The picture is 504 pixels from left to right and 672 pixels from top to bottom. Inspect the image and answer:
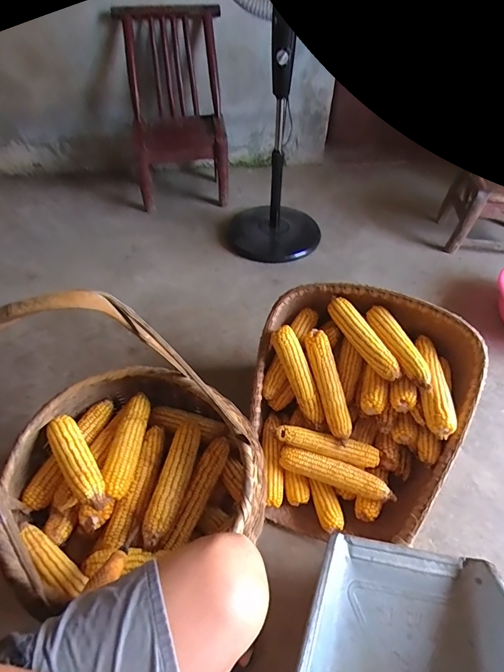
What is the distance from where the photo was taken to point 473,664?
606mm

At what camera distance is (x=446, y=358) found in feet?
2.631

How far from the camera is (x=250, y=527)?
0.541 meters

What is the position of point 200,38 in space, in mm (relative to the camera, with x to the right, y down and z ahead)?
(-176, -1024, 1295)

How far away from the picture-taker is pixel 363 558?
671 millimetres

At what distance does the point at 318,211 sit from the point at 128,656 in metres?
1.547

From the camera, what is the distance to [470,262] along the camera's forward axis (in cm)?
137.2

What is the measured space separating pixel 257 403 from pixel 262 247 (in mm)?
817

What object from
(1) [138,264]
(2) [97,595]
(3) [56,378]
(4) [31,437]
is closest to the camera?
(2) [97,595]

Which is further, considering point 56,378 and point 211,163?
point 211,163

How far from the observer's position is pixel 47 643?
1.011 ft

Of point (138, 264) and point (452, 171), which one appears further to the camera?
point (452, 171)

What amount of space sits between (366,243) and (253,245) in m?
0.423

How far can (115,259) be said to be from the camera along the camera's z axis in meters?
1.231

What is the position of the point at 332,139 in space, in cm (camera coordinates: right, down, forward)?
(35.8, -87.1, 166.7)

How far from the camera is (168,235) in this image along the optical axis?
53.74 inches

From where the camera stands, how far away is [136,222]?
1381mm

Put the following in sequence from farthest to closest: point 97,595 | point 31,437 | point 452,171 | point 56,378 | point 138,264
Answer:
point 452,171
point 138,264
point 56,378
point 31,437
point 97,595

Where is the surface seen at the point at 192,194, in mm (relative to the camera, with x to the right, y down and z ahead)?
(-253, -603, 1601)

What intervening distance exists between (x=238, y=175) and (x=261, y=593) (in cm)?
159.7

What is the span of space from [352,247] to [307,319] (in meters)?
0.636

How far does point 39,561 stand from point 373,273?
1.212 metres

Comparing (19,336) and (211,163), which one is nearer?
(19,336)
